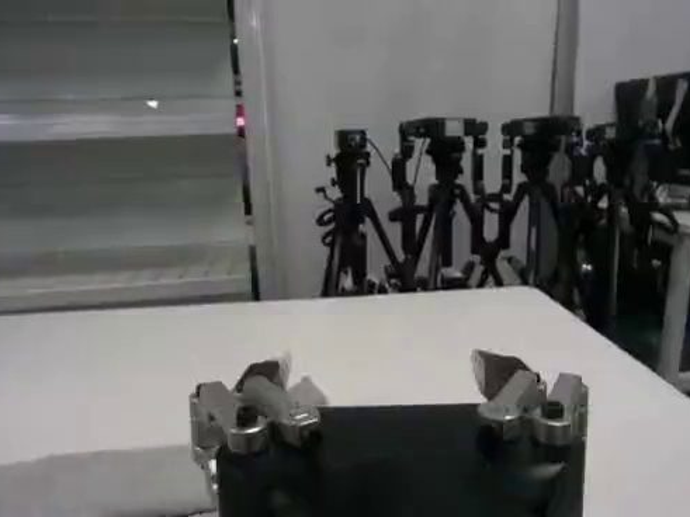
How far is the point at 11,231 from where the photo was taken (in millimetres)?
1403

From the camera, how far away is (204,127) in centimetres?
105.3

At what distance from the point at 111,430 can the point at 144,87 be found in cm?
121.9

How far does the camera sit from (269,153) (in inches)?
59.82

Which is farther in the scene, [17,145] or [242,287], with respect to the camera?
[17,145]

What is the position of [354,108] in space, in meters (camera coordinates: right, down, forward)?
(0.035, -0.506, 1.589)

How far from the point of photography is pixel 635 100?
1574mm

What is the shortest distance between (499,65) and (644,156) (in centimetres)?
62.9

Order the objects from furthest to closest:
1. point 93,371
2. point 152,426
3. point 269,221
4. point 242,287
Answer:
point 269,221 → point 242,287 → point 93,371 → point 152,426

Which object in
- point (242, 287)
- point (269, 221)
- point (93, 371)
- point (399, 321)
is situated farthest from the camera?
point (269, 221)

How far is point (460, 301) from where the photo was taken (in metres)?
0.69

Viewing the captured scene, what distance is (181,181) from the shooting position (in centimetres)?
142.2

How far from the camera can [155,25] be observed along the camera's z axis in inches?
53.43

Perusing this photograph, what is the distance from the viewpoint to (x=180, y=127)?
1044mm

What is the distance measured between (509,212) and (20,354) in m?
1.22

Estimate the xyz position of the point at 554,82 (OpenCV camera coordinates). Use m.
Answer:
(0.768, -0.646, 1.666)

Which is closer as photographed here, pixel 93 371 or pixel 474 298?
pixel 93 371

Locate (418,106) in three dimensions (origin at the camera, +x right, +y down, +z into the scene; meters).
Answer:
(0.256, -0.530, 1.617)

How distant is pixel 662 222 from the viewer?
115.6cm

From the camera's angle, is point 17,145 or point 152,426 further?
point 17,145

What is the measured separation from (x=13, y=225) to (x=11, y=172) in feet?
0.50

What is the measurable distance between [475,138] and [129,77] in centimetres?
100.4

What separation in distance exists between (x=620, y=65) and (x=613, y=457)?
1.79 metres
